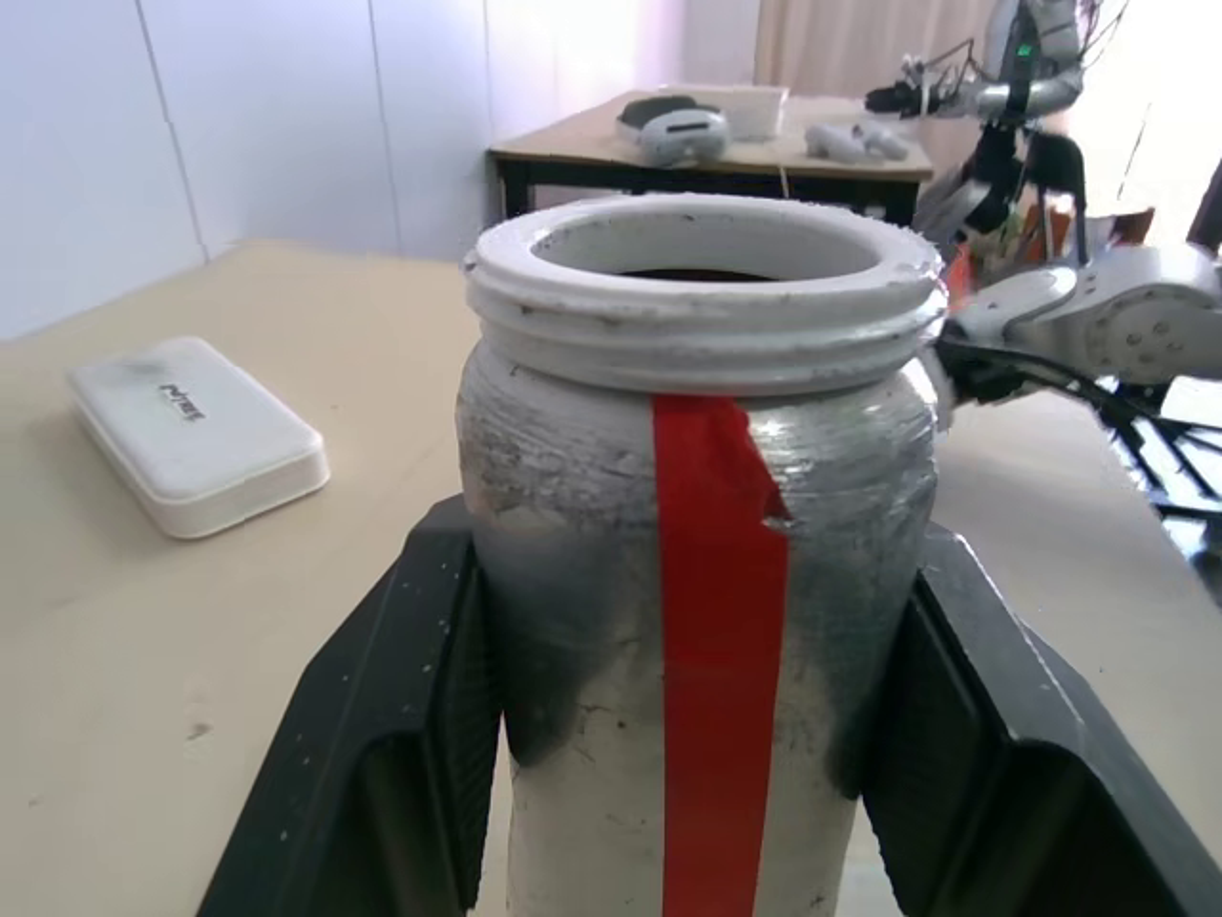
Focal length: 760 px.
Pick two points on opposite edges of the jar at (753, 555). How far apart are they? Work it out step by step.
Actual size ≈ 3.9 cm
Edges: (478, 555), (917, 555)
Size in the image = 917 − 478 = 439 px
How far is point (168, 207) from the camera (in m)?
0.689
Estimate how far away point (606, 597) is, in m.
0.062
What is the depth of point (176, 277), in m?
0.716
